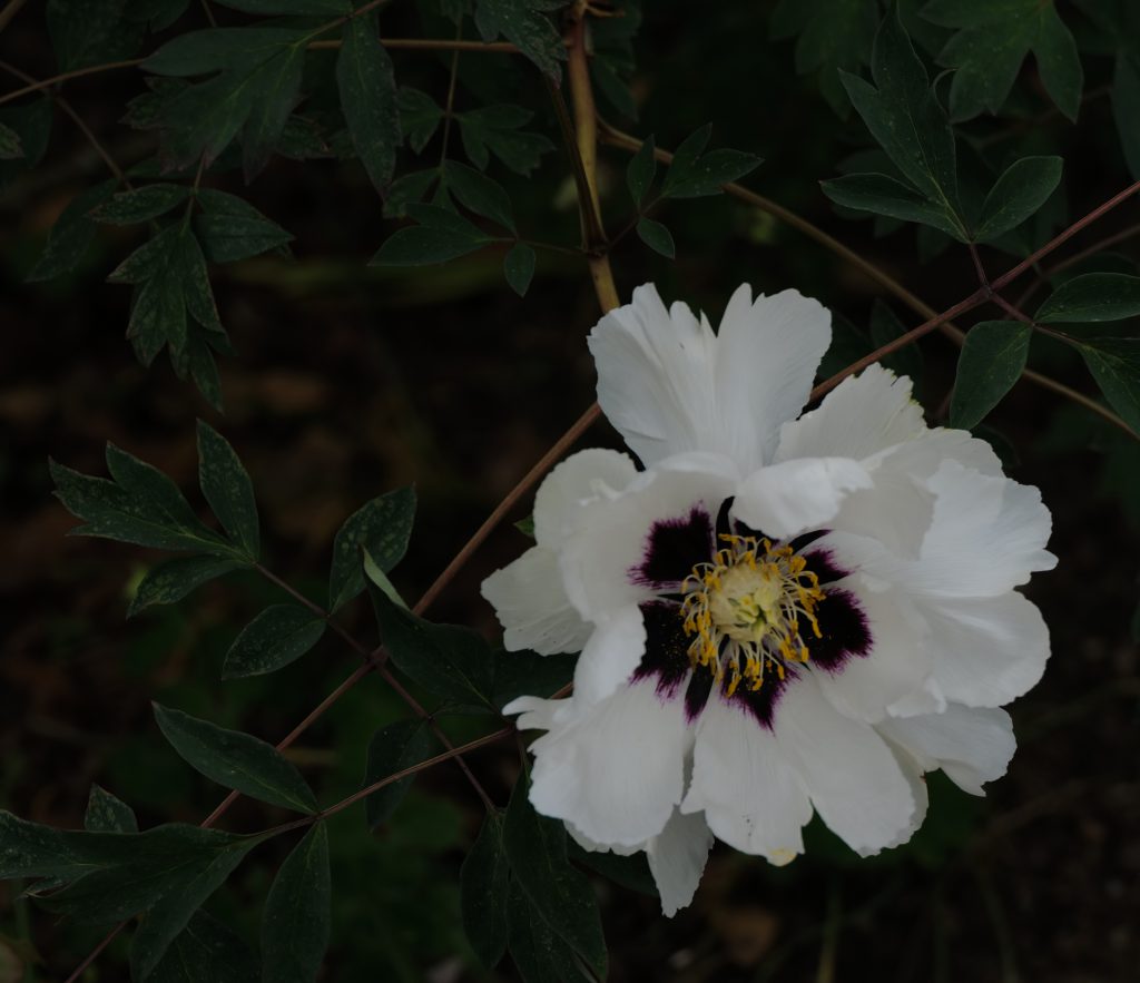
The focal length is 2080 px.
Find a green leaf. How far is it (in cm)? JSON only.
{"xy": [908, 118], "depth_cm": 60.6}
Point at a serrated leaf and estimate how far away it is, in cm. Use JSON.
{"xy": [134, 507], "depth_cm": 62.3}
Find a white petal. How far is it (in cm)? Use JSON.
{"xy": [656, 375], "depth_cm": 57.7}
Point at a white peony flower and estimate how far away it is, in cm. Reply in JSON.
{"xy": [766, 600], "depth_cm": 58.3}
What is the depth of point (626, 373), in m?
0.58
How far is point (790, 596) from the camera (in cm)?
59.4
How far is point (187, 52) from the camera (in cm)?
61.4
